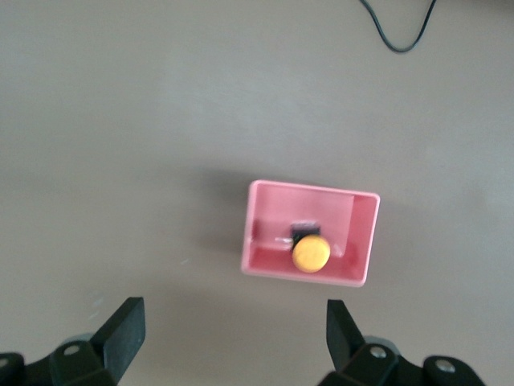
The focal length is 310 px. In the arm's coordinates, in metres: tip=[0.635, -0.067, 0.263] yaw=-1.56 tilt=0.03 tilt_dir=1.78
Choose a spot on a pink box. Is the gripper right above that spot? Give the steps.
Pink box: pixel (345, 213)
Spot straight below the gripper: (253, 222)
Gap right in the picture ≈ 0.123 m
Gap up in the picture ≈ 0.000 m
Picture right, in the arm's axes = (cos(yaw), sin(yaw)) = (cos(-1.56), sin(-1.56)) = (0.011, -1.000)
Picture up, in the arm's axes = (-sin(yaw), cos(yaw)) = (1.000, 0.011)
Move = gap right × picture right + gap up × picture up = 0.123 × (0.011, -1.000) + 0.000 × (1.000, 0.011) = (0.001, -0.123) m
Target = tip + move = (0.635, -0.067) + (0.001, -0.123) = (0.636, -0.190) m
Length of the move = √(0.001² + (-0.123)²) = 0.123 m
Lined up (within 0.02 m)? 0.123 ≥ 0.02, so no
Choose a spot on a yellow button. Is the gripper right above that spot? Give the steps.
Yellow button: pixel (311, 252)
Spot straight below the gripper: (253, 222)
Gap right in the picture ≈ 0.064 m
Gap up in the picture ≈ -0.027 m
Picture right, in the arm's axes = (cos(yaw), sin(yaw)) = (cos(-1.56), sin(-1.56)) = (0.011, -1.000)
Picture up, in the arm's axes = (-sin(yaw), cos(yaw)) = (1.000, 0.011)
Move = gap right × picture right + gap up × picture up = 0.064 × (0.011, -1.000) + (-0.027) × (1.000, 0.011) = (-0.026, -0.064) m
Target = tip + move = (0.635, -0.067) + (-0.026, -0.064) = (0.609, -0.131) m
Length of the move = √((-0.026)² + (-0.064)²) = 0.069 m
Lined up (within 0.02 m)? 0.069 ≥ 0.02, so no
